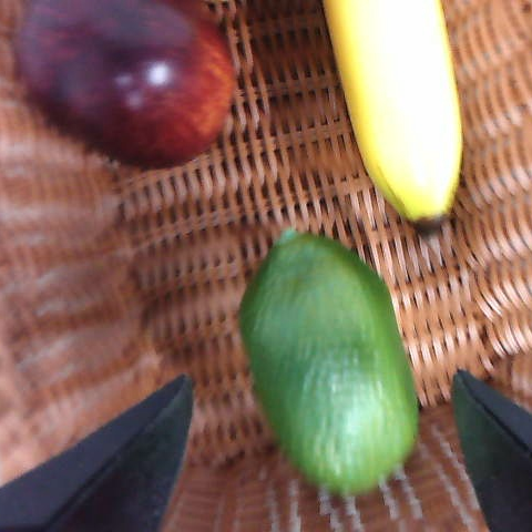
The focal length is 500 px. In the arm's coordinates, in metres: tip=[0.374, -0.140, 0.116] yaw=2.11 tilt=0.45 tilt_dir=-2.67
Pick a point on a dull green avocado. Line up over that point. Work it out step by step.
Dull green avocado: pixel (334, 387)
Spot straight below the gripper: (324, 374)
Gap right in the picture ≈ 0.002 m
Gap up in the picture ≈ -0.004 m
Picture right, in the arm's axes = (cos(yaw), sin(yaw)) = (cos(2.11), sin(2.11)) = (-0.513, 0.858)
Picture up, in the arm's axes = (-sin(yaw), cos(yaw)) = (-0.858, -0.513)
Move = gap right × picture right + gap up × picture up = 0.002 × (-0.513, 0.858) + (-0.004) × (-0.858, -0.513) = (0.002, 0.004) m
Goal = tip + move = (0.374, -0.140) + (0.002, 0.004) = (0.376, -0.136) m
Distance to move = √(0.002² + 0.004²) = 0.004 m
Lined up already (within 0.02 m)? 0.004 < 0.02, so yes
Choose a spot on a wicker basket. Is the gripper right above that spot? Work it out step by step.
Wicker basket: pixel (108, 272)
Spot straight below the gripper: (324, 374)
Gap right in the picture ≈ -0.079 m
Gap up in the picture ≈ 0.035 m
Picture right, in the arm's axes = (cos(yaw), sin(yaw)) = (cos(2.11), sin(2.11)) = (-0.513, 0.858)
Picture up, in the arm's axes = (-sin(yaw), cos(yaw)) = (-0.858, -0.513)
Move = gap right × picture right + gap up × picture up = -0.079 × (-0.513, 0.858) + 0.035 × (-0.858, -0.513) = (0.010, -0.086) m
Goal = tip + move = (0.374, -0.140) + (0.010, -0.086) = (0.384, -0.226) m
Distance to move = √(0.010² + (-0.086)²) = 0.087 m
Lined up (within 0.02 m)? 0.087 ≥ 0.02, so no
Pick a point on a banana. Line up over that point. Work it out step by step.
Banana: pixel (390, 44)
Spot straight below the gripper: (324, 374)
Gap right in the picture ≈ 0.023 m
Gap up in the picture ≈ 0.109 m
Picture right, in the arm's axes = (cos(yaw), sin(yaw)) = (cos(2.11), sin(2.11)) = (-0.513, 0.858)
Picture up, in the arm's axes = (-sin(yaw), cos(yaw)) = (-0.858, -0.513)
Move = gap right × picture right + gap up × picture up = 0.023 × (-0.513, 0.858) + 0.109 × (-0.858, -0.513) = (-0.105, -0.036) m
Goal = tip + move = (0.374, -0.140) + (-0.105, -0.036) = (0.269, -0.176) m
Distance to move = √((-0.105)² + (-0.036)²) = 0.111 m
Lined up already (within 0.02 m)? 0.111 ≥ 0.02, so no
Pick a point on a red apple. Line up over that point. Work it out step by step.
Red apple: pixel (130, 74)
Spot straight below the gripper: (324, 374)
Gap right in the picture ≈ -0.057 m
Gap up in the picture ≈ 0.089 m
Picture right, in the arm's axes = (cos(yaw), sin(yaw)) = (cos(2.11), sin(2.11)) = (-0.513, 0.858)
Picture up, in the arm's axes = (-sin(yaw), cos(yaw)) = (-0.858, -0.513)
Move = gap right × picture right + gap up × picture up = -0.057 × (-0.513, 0.858) + 0.089 × (-0.858, -0.513) = (-0.047, -0.095) m
Goal = tip + move = (0.374, -0.140) + (-0.047, -0.095) = (0.327, -0.235) m
Distance to move = √((-0.047)² + (-0.095)²) = 0.106 m
Lined up already (within 0.02 m)? 0.106 ≥ 0.02, so no
